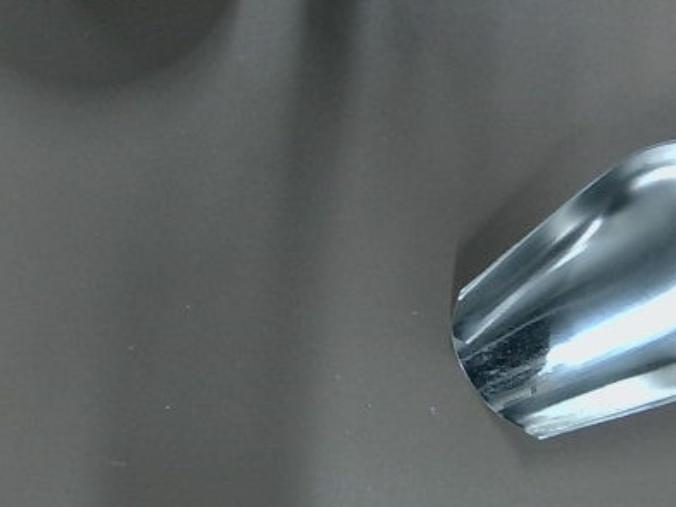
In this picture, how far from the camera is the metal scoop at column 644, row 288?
319 millimeters
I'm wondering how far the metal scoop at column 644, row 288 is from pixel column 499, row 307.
59 millimeters
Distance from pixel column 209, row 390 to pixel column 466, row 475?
117 millimeters
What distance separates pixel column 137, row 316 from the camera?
351 millimeters
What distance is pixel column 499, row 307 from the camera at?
328 millimeters
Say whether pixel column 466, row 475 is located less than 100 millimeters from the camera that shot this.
no
